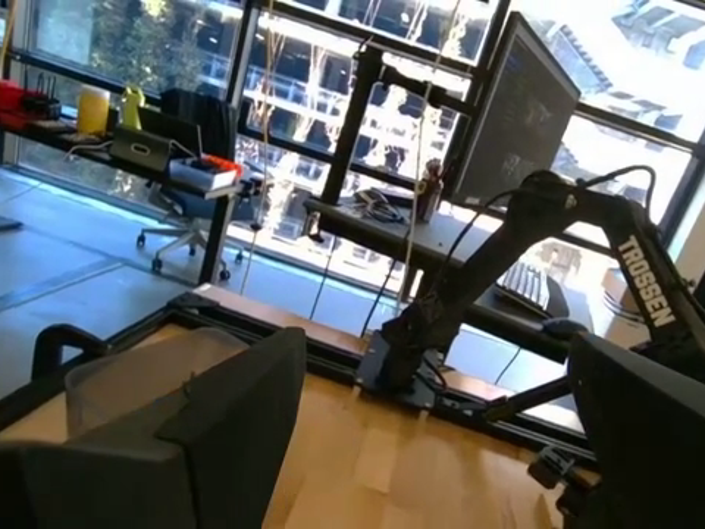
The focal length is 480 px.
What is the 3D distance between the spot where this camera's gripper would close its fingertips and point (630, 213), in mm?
442

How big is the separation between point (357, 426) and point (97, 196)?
3924 millimetres

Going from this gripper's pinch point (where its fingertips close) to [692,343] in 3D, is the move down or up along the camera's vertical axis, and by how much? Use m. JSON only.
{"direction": "down", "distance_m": 0.052}

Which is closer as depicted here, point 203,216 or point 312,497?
point 312,497

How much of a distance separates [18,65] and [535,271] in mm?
4152

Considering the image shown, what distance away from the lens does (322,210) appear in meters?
1.28

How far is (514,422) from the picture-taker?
29.66 inches

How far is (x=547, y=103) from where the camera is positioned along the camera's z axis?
121.8 centimetres

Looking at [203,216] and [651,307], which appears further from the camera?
[203,216]

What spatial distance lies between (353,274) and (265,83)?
5.128 feet

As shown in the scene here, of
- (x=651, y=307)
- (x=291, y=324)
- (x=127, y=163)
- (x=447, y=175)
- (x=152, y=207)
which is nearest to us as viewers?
(x=651, y=307)

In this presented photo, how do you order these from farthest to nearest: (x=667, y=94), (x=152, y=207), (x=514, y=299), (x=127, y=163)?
(x=152, y=207), (x=667, y=94), (x=127, y=163), (x=514, y=299)

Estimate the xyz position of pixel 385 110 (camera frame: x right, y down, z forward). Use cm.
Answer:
(23.8, -107.4, 332.7)

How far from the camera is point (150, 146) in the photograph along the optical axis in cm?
215.3

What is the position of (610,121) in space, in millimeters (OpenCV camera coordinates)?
(1848, -1029, 3247)

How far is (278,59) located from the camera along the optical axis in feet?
11.69

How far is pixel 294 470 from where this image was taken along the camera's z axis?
559 millimetres

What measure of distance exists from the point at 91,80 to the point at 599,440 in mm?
4334

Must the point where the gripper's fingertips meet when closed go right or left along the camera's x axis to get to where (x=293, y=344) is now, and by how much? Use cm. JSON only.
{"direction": "left", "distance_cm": 3.2}

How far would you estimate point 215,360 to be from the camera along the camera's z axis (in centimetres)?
64.9

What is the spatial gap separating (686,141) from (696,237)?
27.86 inches

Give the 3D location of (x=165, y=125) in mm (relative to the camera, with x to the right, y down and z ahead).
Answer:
(-907, -678, 2408)

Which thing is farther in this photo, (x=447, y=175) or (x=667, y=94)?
(x=667, y=94)

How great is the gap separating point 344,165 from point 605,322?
9.840 feet

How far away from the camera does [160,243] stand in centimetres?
367.9

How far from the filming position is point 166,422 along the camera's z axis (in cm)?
6.6

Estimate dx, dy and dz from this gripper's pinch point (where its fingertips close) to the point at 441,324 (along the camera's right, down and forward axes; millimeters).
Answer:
(106, 64, 555)
